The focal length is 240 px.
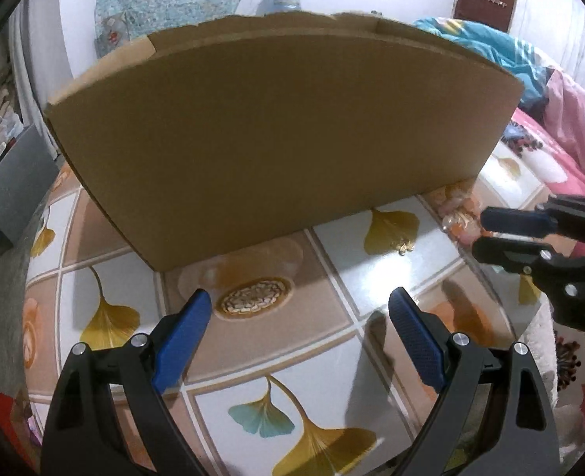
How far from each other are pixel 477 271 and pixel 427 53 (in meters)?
0.143

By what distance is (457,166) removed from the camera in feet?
0.517

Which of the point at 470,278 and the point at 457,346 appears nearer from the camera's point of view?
the point at 457,346

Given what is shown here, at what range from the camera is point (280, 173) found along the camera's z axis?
103 millimetres

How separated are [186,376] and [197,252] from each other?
69mm

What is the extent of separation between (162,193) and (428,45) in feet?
0.928

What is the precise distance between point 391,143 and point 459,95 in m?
0.052

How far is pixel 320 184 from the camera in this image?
11.9 cm

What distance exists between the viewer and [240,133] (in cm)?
7.8

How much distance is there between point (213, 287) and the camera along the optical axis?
0.422 feet

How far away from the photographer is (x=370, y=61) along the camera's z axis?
0.217ft

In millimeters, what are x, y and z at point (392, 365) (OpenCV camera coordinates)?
(51, 67, 105)

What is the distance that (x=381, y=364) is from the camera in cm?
10.5

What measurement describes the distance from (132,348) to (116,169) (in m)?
0.063

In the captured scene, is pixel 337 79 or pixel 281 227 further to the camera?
pixel 281 227

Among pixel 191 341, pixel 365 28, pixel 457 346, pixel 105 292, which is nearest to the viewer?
pixel 457 346

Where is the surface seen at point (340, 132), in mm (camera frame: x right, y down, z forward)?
(20, -44, 93)

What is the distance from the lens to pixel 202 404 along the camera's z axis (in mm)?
92

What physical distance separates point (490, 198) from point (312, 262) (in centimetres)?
19.0

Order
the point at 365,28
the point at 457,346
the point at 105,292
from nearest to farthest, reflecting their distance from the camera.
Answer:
the point at 457,346 < the point at 105,292 < the point at 365,28

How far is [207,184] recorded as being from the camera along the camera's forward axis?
0.304 ft

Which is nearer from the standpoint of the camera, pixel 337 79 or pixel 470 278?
pixel 337 79

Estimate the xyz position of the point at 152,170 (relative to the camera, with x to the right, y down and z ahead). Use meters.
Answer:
(-0.052, -0.024, 0.075)
